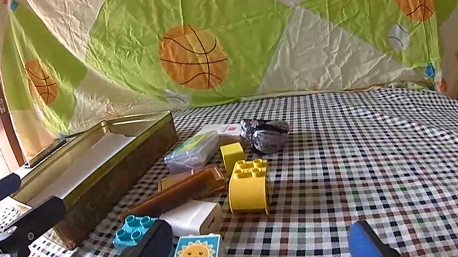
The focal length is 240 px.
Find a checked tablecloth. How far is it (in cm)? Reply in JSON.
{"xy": [374, 168], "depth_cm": 25.8}
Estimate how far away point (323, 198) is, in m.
0.23
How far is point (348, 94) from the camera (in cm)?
50.6
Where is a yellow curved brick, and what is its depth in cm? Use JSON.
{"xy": [249, 186], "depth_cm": 20.3}
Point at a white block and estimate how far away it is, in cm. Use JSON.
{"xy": [192, 217], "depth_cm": 19.5}
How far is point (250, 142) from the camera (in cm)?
32.5
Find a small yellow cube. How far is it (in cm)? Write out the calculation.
Pixel: (232, 153)
Edges: (223, 162), (246, 156)
Apparent span = sqrt((246 - 223)**2 + (162 - 156)**2) = 24 px
Actual span ~ 2.8 cm
Depth = focal length * actual span / apparent span = 240 * 2.8 / 24 = 28.0 cm
